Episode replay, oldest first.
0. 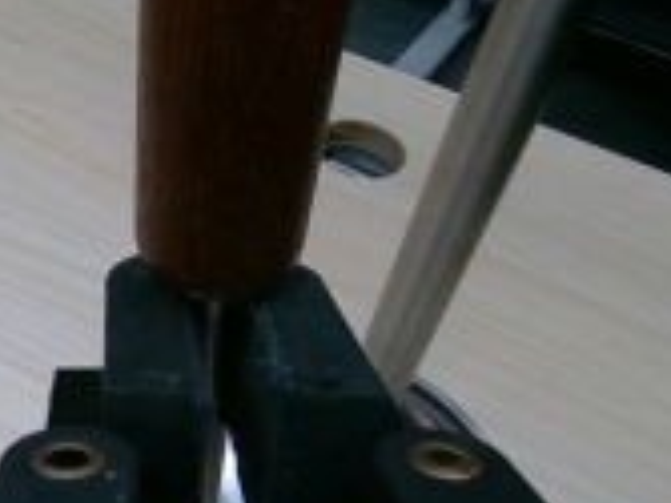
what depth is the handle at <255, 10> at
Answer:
~7.4 centimeters.
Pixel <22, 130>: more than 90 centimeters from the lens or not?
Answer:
No.
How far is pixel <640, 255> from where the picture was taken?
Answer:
~47.7 centimeters.
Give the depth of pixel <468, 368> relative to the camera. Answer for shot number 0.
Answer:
~40.1 centimeters.
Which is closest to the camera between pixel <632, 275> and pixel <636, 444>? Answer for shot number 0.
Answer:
Pixel <636, 444>.
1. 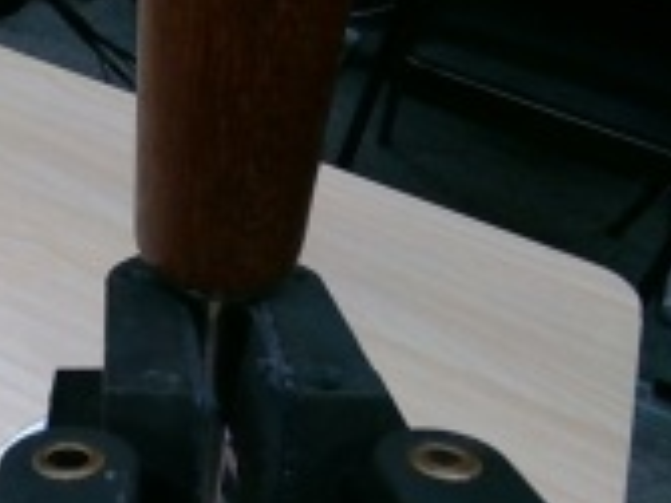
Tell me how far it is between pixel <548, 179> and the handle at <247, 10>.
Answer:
~170.1 centimeters.
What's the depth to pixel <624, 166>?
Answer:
~114.8 centimeters.
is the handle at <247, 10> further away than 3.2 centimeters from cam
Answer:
Yes.
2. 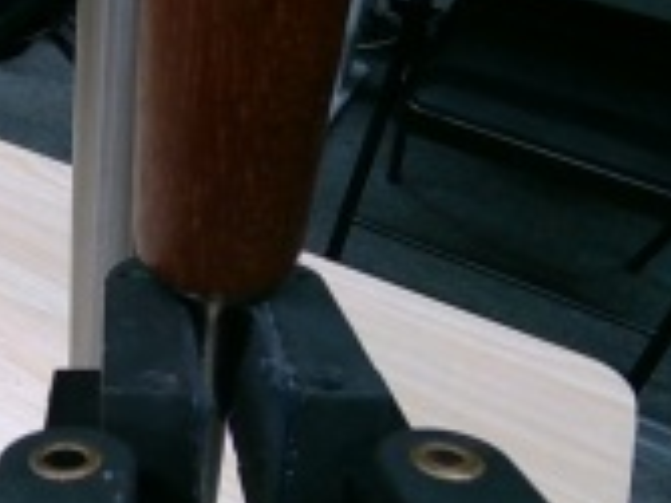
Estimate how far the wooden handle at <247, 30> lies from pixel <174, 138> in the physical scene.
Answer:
~1.3 centimeters.
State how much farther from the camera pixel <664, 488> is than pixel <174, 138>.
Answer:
~118.0 centimeters.
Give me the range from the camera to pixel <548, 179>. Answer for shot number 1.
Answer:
~172.8 centimeters.
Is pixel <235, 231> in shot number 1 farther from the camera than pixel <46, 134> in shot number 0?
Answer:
No.
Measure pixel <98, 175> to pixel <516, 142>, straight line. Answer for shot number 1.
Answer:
~138.9 centimeters.
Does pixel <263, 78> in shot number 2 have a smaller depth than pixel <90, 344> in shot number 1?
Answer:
Yes.
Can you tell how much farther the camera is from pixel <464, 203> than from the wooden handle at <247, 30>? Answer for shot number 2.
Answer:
~157.9 centimeters.
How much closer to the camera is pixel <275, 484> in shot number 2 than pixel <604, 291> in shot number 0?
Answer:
37.4 centimeters.
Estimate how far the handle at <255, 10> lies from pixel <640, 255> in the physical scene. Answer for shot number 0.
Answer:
~43.2 centimeters.
